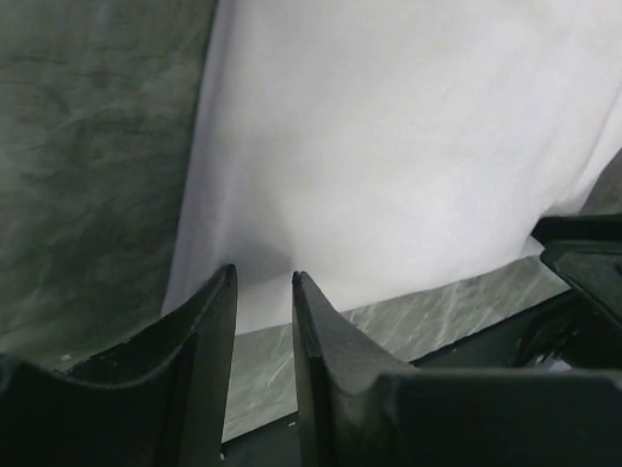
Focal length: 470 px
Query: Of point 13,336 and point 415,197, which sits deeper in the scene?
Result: Point 415,197.
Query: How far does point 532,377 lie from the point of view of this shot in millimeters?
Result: Roughly 34 millimeters.
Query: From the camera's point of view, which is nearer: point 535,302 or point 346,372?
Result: Point 346,372.
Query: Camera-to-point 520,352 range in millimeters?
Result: Roughly 423 millimeters.
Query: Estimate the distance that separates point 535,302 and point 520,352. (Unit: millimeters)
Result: Roughly 56 millimeters.
